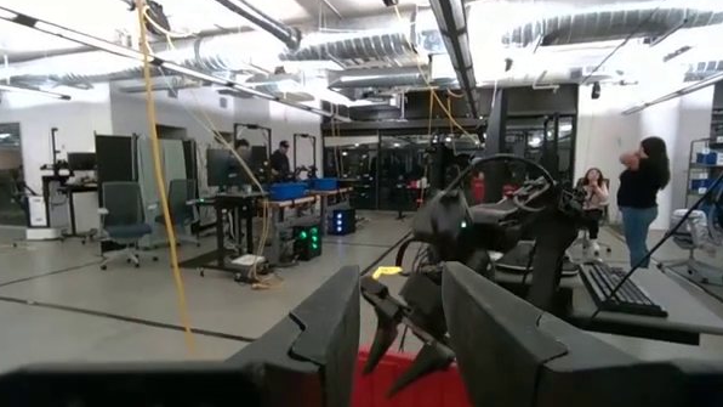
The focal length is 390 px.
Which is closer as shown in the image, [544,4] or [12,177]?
[544,4]

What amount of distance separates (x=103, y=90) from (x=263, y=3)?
2857mm

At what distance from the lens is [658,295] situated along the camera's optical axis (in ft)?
3.76

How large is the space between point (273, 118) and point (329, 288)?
240.69 inches

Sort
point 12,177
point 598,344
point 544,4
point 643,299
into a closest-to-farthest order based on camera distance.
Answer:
point 598,344
point 643,299
point 544,4
point 12,177

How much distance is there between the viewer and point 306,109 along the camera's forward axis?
230.29 inches

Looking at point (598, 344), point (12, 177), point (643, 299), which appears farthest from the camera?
point (12, 177)

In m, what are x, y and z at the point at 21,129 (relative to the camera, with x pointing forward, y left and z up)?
(5.398, 4.717, 1.023)

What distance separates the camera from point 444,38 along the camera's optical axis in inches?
131.32

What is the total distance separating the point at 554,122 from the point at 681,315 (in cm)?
505.9

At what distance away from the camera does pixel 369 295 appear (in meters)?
0.50

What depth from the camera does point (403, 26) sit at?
4.28 m

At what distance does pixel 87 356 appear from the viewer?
2607 mm

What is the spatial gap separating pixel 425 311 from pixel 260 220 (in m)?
4.55

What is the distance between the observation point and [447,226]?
0.45 m

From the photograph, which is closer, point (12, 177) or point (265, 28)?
point (265, 28)

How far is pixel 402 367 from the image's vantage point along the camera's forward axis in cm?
50.0

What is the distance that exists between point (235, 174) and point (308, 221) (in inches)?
49.79

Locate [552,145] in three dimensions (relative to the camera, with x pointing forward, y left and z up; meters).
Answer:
(5.513, -2.692, 0.818)

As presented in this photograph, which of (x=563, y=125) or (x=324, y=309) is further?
(x=563, y=125)

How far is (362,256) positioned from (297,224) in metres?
0.95

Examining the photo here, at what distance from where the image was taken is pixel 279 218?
507.4 centimetres

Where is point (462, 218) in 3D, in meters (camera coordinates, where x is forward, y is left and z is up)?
(0.455, -0.117, -0.017)
